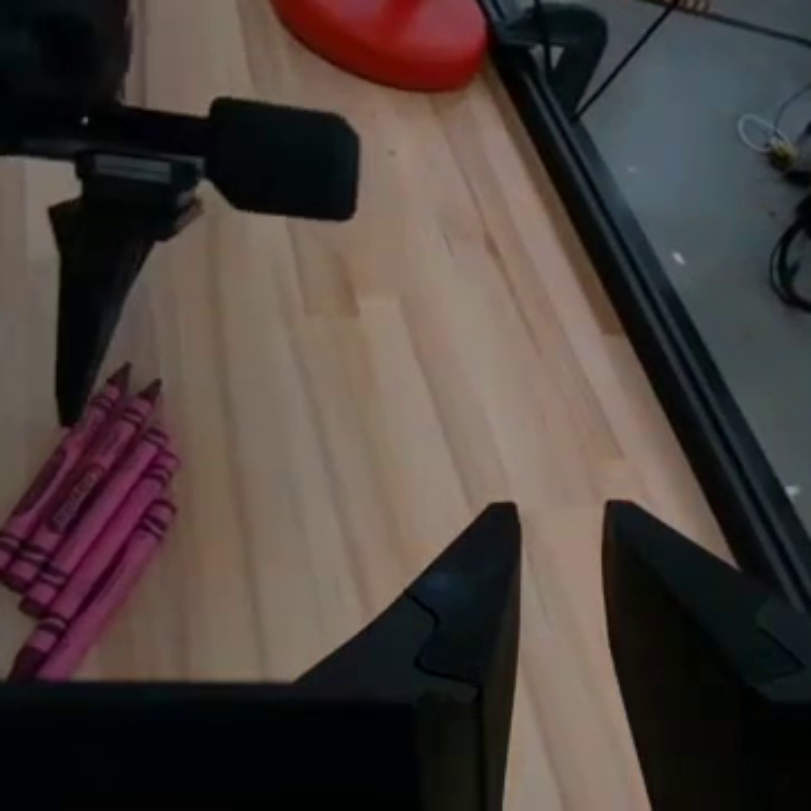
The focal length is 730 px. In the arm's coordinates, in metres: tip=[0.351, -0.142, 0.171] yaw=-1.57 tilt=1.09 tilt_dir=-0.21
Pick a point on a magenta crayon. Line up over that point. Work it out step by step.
Magenta crayon: pixel (25, 517)
Where the gripper would land: (324, 785)
Offset right in the picture ≈ -0.112 m
Offset up in the picture ≈ 0.069 m
Picture right, in the arm's axes = (cos(yaw), sin(yaw)) = (cos(-1.57), sin(-1.57)) = (0.001, -1.000)
Picture up, in the arm's axes = (-sin(yaw), cos(yaw)) = (1.000, 0.001)
Move = offset right × picture right + offset up × picture up = -0.112 × (0.001, -1.000) + 0.069 × (1.000, 0.001) = (0.069, 0.112) m
New position = tip + move = (0.351, -0.142) + (0.069, 0.112) = (0.420, -0.030) m
Length of the move = √(0.069² + 0.112²) = 0.132 m
Lined up already (within 0.02 m)? 0.132 ≥ 0.02, so no
